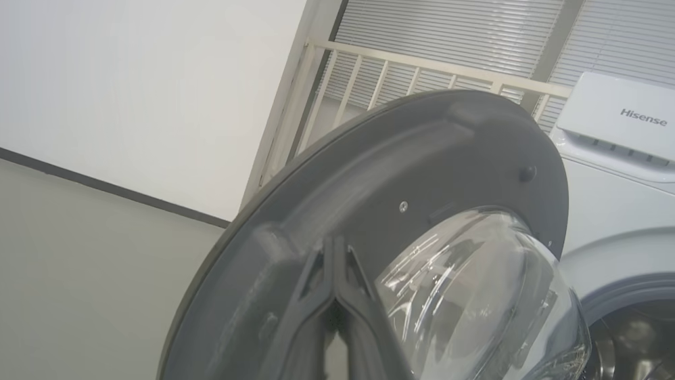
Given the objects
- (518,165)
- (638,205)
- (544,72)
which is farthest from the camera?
(544,72)

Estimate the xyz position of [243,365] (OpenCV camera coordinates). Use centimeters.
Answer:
(-4.9, 9.1, 16.8)

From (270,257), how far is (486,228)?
16.3cm

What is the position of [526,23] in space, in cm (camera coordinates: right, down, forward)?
(70.8, -62.3, 124.9)

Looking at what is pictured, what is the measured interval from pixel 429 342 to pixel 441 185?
0.338 ft

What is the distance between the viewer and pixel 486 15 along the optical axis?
134.3 cm

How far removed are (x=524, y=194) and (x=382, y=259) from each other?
174 millimetres

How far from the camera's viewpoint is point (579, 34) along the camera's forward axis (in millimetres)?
1139

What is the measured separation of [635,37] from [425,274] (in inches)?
52.75

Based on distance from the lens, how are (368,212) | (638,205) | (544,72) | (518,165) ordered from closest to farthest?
(368,212)
(518,165)
(638,205)
(544,72)

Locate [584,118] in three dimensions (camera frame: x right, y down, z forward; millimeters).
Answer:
(358, -103, 475)

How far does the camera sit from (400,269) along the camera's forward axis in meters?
0.21

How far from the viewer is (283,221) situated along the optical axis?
0.630ft

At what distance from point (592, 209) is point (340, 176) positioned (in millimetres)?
439

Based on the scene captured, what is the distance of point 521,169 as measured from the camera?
28.6cm

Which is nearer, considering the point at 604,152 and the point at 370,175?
the point at 370,175

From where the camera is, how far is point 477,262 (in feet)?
0.75

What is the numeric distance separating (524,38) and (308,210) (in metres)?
1.40

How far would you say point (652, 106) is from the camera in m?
0.43

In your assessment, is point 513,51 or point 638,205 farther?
point 513,51

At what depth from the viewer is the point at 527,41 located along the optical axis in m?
1.24

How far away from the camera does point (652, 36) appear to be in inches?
39.86

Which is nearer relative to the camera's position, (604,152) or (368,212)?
(368,212)
